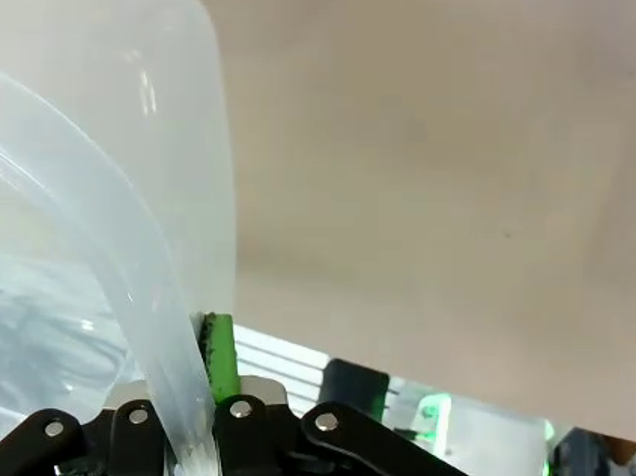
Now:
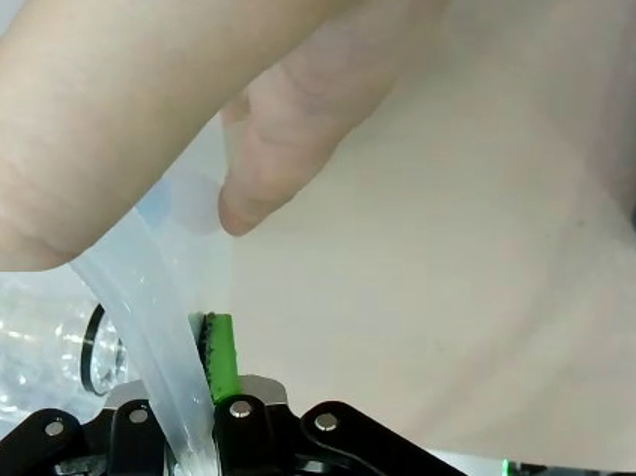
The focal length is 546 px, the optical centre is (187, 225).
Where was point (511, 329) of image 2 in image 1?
[596, 207]
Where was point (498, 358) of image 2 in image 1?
[578, 252]
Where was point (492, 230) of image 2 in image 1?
[576, 53]
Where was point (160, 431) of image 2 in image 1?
on the gripper
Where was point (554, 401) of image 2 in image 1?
[633, 331]
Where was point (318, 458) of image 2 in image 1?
on the gripper
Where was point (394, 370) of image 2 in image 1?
[453, 263]
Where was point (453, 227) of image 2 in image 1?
[532, 43]
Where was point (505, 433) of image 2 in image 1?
[573, 377]
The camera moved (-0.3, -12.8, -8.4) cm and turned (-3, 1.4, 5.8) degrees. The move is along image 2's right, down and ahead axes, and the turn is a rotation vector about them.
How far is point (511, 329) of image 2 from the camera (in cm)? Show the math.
In image 1: (596, 207)
Lens distortion: too large to triangulate
Depth by eye ≈ 35.5 cm
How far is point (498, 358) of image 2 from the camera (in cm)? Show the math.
In image 1: (578, 252)
Lens distortion: too large to triangulate
Depth by eye ≈ 37.5 cm
